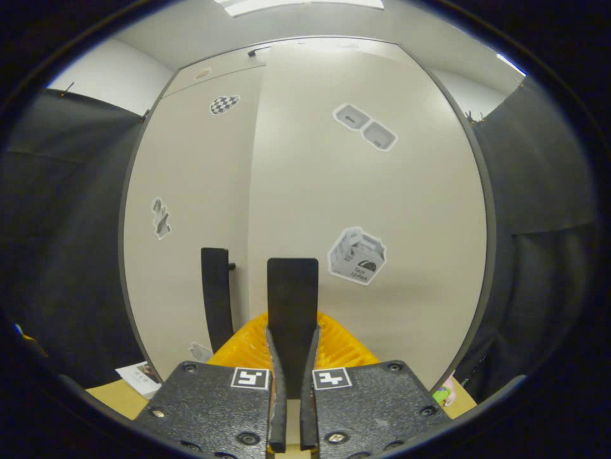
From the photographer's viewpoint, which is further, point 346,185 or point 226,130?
point 226,130

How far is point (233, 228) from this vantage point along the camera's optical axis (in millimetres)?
217

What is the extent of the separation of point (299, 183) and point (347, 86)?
0.550ft

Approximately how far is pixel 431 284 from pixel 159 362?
1.535ft

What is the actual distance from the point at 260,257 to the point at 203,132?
22.3 centimetres

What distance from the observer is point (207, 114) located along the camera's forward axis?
241 millimetres

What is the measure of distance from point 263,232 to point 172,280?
6.43 inches

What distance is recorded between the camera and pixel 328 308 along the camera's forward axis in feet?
0.590

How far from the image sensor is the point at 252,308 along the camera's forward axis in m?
0.182

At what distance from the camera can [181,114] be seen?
249mm

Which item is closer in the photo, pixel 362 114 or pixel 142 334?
pixel 362 114

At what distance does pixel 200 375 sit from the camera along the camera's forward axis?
1.96 inches

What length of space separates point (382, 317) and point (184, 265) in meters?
0.243

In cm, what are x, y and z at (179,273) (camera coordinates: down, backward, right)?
(6.5, -22.4, -16.3)

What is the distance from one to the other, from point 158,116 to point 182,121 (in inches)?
3.12

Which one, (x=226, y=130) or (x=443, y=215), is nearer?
(x=443, y=215)

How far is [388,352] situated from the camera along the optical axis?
0.565ft

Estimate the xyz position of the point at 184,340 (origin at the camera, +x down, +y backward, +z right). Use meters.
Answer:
(0.188, -0.221, -0.176)

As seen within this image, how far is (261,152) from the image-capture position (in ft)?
0.643

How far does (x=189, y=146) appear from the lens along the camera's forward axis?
23.8 cm

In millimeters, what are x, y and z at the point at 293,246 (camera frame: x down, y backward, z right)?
(18, -186, -11)
